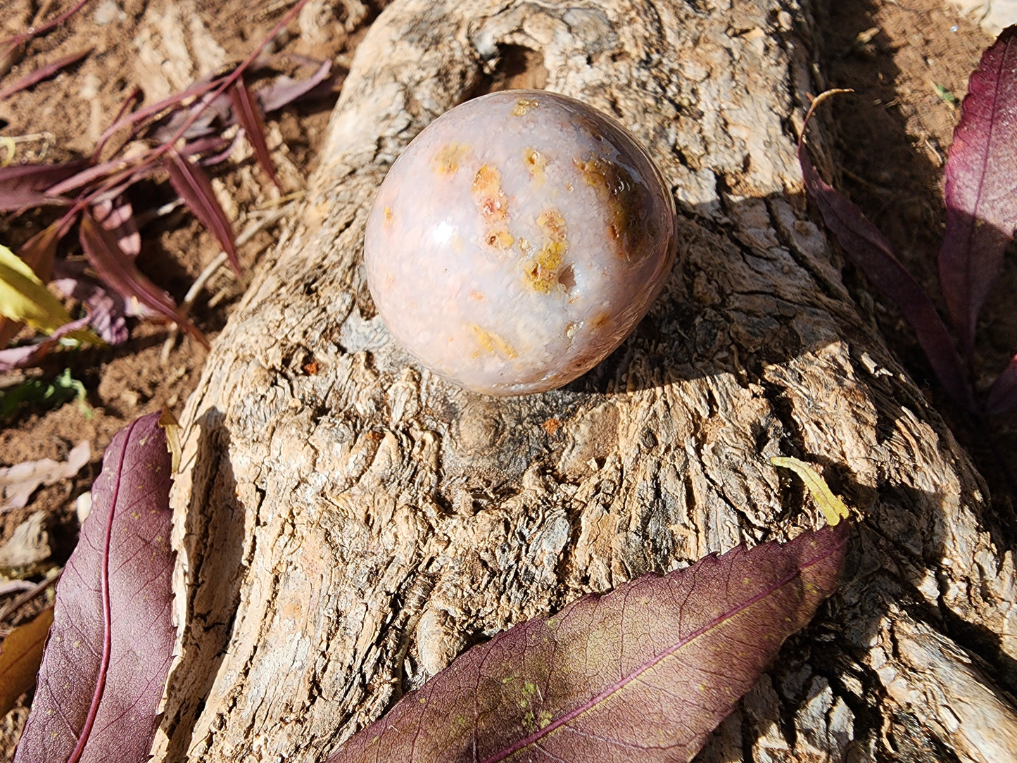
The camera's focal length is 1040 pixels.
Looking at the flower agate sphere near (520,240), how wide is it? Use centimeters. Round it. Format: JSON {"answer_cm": 5}
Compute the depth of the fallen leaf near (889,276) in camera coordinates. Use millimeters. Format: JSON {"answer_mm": 224}
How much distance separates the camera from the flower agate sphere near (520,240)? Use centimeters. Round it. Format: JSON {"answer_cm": 17}
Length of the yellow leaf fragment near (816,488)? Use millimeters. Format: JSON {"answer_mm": 15}
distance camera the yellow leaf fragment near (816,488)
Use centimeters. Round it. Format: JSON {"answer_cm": 19}
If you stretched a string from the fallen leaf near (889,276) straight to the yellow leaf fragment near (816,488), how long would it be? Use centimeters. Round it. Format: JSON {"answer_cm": 6}
